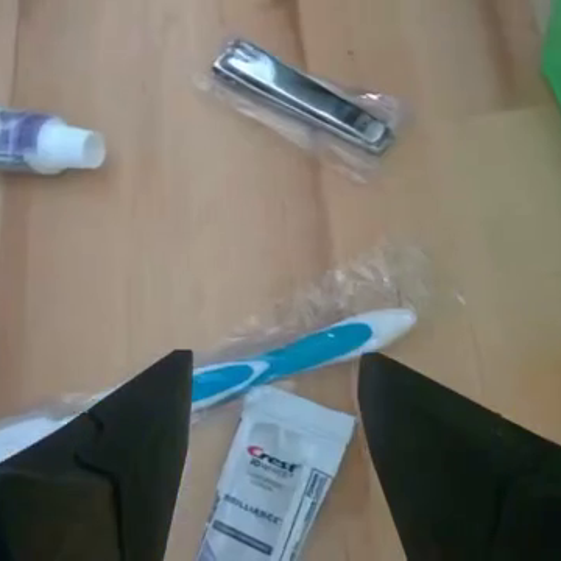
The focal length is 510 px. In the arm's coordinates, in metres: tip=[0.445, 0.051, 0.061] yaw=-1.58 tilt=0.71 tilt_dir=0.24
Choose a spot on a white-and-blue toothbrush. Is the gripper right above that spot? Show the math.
White-and-blue toothbrush: at (371, 329)
Spot straight below the gripper: (307, 399)
Gap right in the picture ≈ 0.023 m
Gap up in the picture ≈ 0.023 m
Picture right, in the arm's axes = (cos(yaw), sin(yaw)) = (cos(-1.58), sin(-1.58)) = (-0.009, -1.000)
Picture up, in the arm's axes = (-sin(yaw), cos(yaw)) = (1.000, -0.009)
Move = gap right × picture right + gap up × picture up = 0.023 × (-0.009, -1.000) + 0.023 × (1.000, -0.009) = (0.023, -0.023) m
Goal = tip + move = (0.445, 0.051) + (0.023, -0.023) = (0.468, 0.028) m
Length of the move = √(0.023² + (-0.023)²) = 0.033 m
Lined up (within 0.02 m)? 0.033 ≥ 0.02, so no
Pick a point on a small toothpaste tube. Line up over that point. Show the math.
Small toothpaste tube: at (292, 437)
Spot straight below the gripper: (307, 399)
Gap right in the picture ≈ -0.006 m
Gap up in the picture ≈ -0.012 m
Picture right, in the arm's axes = (cos(yaw), sin(yaw)) = (cos(-1.58), sin(-1.58)) = (-0.009, -1.000)
Picture up, in the arm's axes = (-sin(yaw), cos(yaw)) = (1.000, -0.009)
Move = gap right × picture right + gap up × picture up = -0.006 × (-0.009, -1.000) + (-0.012) × (1.000, -0.009) = (-0.012, 0.006) m
Goal = tip + move = (0.445, 0.051) + (-0.012, 0.006) = (0.433, 0.057) m
Length of the move = √((-0.012)² + 0.006²) = 0.013 m
Lined up before the move (within 0.02 m)? 0.013 < 0.02, so yes
